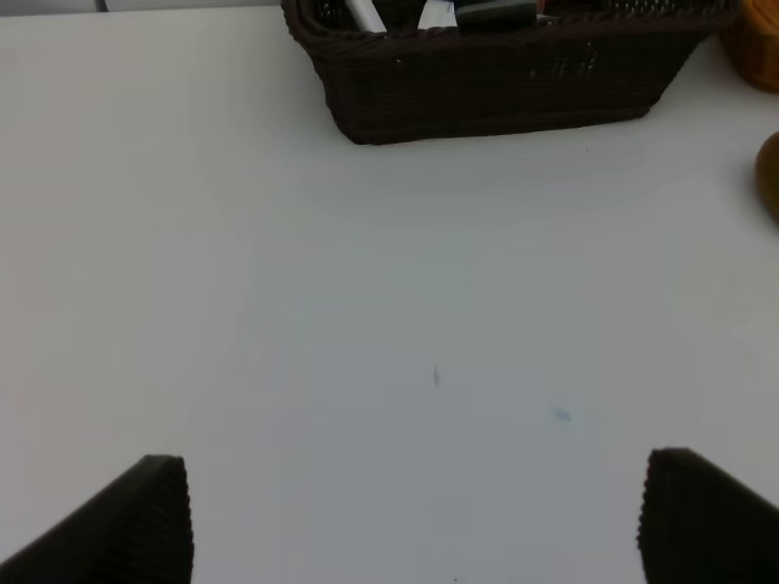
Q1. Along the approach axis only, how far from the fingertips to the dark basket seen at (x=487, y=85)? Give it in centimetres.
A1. roughly 32.6 cm

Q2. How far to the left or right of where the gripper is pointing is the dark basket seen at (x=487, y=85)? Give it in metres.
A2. right by 0.050 m

